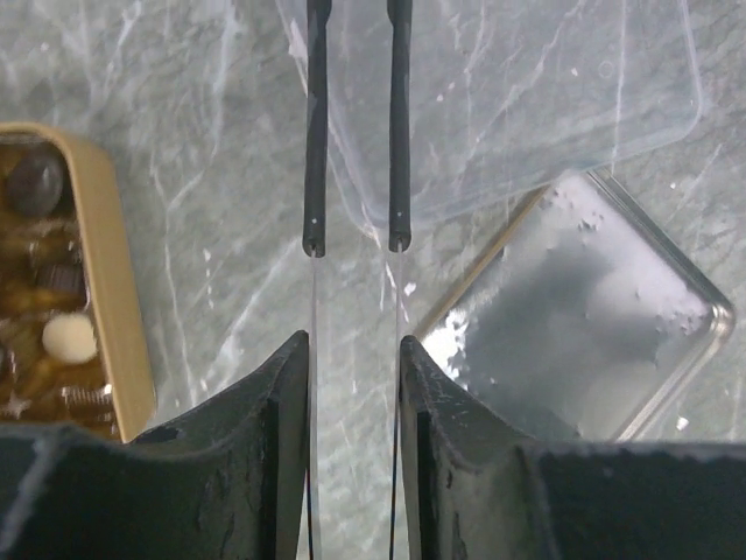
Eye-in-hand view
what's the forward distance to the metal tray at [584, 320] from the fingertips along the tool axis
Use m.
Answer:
~0.126 metres
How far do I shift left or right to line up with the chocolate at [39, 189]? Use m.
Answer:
0.168 metres to the left
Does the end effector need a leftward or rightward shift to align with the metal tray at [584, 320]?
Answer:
right
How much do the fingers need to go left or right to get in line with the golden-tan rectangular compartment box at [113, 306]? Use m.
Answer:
0.134 metres to the left
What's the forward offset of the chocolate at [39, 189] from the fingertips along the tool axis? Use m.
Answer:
~0.114 metres
